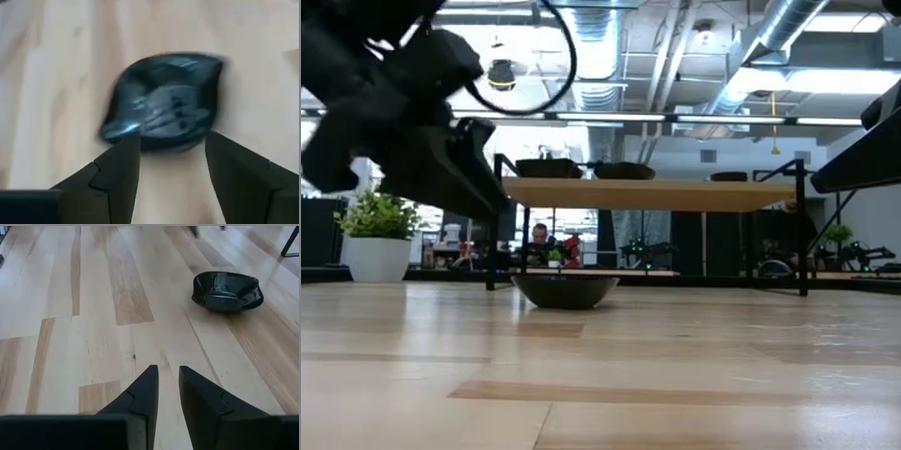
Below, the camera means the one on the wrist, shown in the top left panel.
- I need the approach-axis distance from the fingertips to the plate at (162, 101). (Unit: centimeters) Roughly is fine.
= 7
